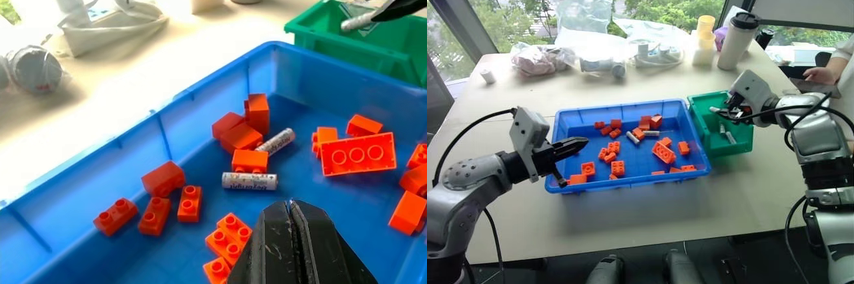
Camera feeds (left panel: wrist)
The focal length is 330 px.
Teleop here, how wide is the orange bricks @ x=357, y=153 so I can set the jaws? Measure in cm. Maybe 3.1 cm.
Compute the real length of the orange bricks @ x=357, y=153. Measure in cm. Looks like 6.0 cm.
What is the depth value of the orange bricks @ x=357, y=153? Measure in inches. About 10.7 in from the camera.
